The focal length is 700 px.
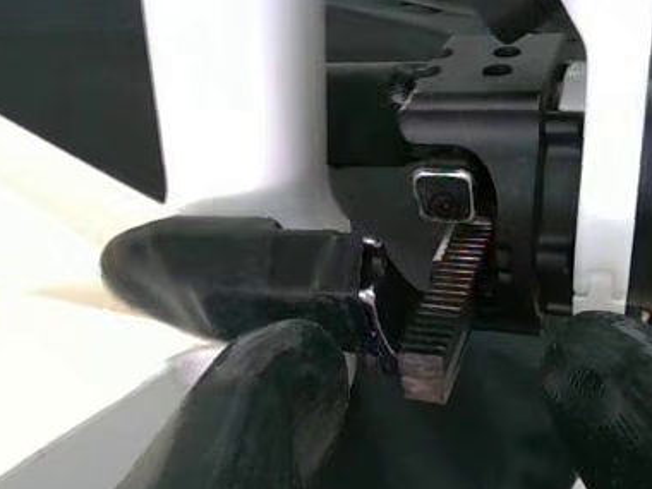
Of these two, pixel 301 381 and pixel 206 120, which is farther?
pixel 206 120

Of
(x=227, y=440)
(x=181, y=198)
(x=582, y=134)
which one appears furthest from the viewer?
(x=181, y=198)

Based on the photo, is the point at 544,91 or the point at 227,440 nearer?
the point at 227,440

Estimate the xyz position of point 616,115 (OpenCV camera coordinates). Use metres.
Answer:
(0.047, -0.021, 0.110)

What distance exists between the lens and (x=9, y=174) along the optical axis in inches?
9.32

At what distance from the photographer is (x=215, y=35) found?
0.137 meters

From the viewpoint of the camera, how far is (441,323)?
121 millimetres

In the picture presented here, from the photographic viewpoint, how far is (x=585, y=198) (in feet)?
0.385

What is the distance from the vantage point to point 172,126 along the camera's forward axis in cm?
14.8

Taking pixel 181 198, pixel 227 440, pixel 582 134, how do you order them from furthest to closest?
pixel 181 198
pixel 582 134
pixel 227 440

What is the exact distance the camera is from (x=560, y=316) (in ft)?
0.427

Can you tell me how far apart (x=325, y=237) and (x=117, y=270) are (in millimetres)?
53

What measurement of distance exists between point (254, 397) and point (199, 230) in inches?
2.78

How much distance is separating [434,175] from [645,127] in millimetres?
38

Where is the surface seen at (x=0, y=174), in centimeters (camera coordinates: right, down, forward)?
(-10.5, -2.3, 23.9)

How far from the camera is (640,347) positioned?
0.076 meters

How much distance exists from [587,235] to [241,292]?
0.063 metres

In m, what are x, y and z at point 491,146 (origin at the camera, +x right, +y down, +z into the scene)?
(0.029, -0.017, 0.122)

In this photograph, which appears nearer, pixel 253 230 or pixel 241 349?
pixel 241 349

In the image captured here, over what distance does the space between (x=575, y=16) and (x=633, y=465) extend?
0.218 ft

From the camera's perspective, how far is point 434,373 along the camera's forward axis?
119 mm

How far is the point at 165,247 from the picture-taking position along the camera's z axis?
142 mm

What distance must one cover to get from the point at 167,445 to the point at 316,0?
10.1 cm
